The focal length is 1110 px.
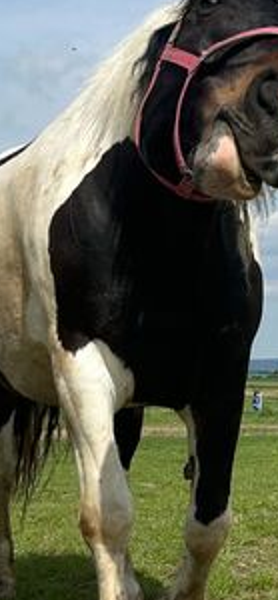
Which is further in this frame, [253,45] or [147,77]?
[147,77]

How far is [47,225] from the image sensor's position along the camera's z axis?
17.0ft

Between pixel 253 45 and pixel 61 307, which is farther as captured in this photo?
pixel 61 307

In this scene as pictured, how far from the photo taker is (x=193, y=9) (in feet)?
14.2

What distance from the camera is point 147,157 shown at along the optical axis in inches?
181

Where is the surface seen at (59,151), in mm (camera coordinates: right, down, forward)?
(-394, -732, 5438)

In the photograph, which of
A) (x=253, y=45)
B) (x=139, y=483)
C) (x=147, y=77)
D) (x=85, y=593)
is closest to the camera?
(x=253, y=45)

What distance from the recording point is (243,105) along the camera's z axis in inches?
153

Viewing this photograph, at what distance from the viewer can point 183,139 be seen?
14.0ft

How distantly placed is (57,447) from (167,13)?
12.0ft

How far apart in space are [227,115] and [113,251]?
43.9 inches

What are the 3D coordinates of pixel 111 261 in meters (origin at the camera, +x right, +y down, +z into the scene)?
(-0.12, -0.17, 4.88)

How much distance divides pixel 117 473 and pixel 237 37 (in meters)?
1.99

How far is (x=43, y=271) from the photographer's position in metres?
5.24

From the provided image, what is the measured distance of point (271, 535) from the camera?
10295mm

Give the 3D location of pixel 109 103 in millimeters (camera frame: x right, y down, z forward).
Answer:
(-143, -927, 5188)

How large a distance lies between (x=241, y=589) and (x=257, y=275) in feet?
9.85

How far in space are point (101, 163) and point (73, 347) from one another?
0.84m

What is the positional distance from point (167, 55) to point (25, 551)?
673 centimetres

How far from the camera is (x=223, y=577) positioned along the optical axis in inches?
313

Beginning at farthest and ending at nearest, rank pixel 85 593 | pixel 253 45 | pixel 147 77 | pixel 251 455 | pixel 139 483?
pixel 251 455, pixel 139 483, pixel 85 593, pixel 147 77, pixel 253 45

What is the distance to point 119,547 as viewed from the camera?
5.02 meters
